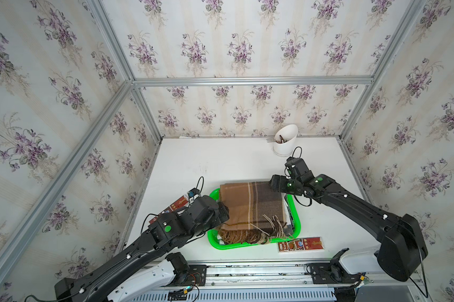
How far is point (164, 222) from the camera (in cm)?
48.0
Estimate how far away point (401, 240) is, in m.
0.410
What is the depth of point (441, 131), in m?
0.677
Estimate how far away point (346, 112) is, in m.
1.151
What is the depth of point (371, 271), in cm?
53.9
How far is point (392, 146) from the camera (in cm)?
89.0
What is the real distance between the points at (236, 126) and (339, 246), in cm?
82.4
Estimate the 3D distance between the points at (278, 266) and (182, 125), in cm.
92.5
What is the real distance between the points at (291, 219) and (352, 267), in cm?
25.9
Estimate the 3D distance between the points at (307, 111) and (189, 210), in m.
0.909
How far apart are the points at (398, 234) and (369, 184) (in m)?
0.713
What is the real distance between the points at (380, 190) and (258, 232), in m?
0.668
